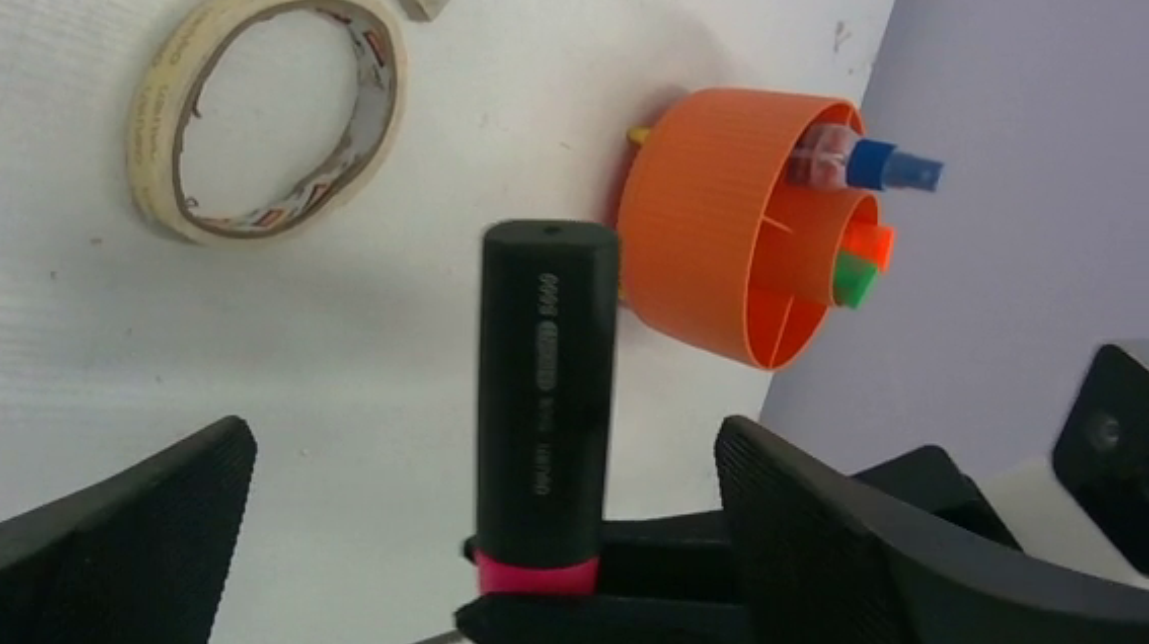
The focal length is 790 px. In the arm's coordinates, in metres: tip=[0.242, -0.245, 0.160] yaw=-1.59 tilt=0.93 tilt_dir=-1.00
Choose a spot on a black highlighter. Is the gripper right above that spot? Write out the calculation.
Black highlighter: at (548, 335)
Going straight down, the gripper lands at: (109, 293)
Gap right in the image ≈ 0.012 m
Gap up in the image ≈ 0.026 m, after correcting for the viewing angle (in raw pixels, the point is below the landing spot)
Image right, in the arm's axes = (cos(yaw), sin(yaw)) = (cos(-1.59), sin(-1.59)) = (-0.019, -1.000)
Image up, in the arm's axes = (-sin(yaw), cos(yaw)) = (1.000, -0.019)
Move = gap right × image right + gap up × image up = 0.012 × (-0.019, -1.000) + 0.026 × (1.000, -0.019) = (0.026, -0.012) m
Goal = tip + move = (0.242, -0.245) + (0.026, -0.012) = (0.268, -0.257) m
Distance to move = √(0.026² + (-0.012)²) = 0.029 m
Lined up (within 0.02 m)? 0.029 ≥ 0.02, so no
